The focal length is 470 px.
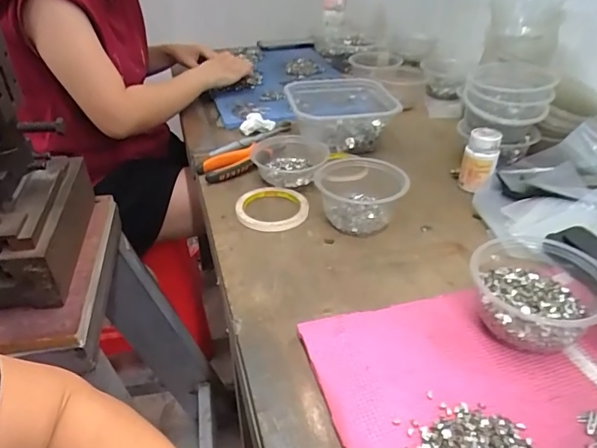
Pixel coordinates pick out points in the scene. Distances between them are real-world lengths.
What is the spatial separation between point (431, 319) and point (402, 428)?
4.91 inches

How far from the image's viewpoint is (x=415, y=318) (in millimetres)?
458

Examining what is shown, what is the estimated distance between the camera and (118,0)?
896 mm

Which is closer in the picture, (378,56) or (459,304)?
(459,304)

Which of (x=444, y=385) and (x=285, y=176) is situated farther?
(x=285, y=176)

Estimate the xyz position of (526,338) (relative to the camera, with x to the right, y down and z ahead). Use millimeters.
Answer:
(195, 98, 408)

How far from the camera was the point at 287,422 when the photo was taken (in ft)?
1.247

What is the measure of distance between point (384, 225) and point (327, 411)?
26.5cm

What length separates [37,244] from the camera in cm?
49.9

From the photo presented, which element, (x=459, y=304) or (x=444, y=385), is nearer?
(x=444, y=385)

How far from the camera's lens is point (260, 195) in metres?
0.651

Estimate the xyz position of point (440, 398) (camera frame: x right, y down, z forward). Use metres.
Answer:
(0.116, 0.143, 0.385)

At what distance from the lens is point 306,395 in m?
0.398

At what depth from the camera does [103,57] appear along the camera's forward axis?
0.781 metres

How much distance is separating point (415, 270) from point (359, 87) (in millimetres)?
420

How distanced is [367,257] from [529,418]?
237mm

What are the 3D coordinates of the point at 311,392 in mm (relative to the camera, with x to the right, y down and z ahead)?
(11, 144, 401)

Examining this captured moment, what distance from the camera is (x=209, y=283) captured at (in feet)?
5.133

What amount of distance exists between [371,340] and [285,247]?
0.585 ft

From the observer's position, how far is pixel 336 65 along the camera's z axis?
1084mm

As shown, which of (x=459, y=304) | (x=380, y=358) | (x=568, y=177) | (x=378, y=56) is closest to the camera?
(x=380, y=358)

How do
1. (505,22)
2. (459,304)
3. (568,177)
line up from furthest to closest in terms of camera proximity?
(505,22), (568,177), (459,304)

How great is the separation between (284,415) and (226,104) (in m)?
0.677
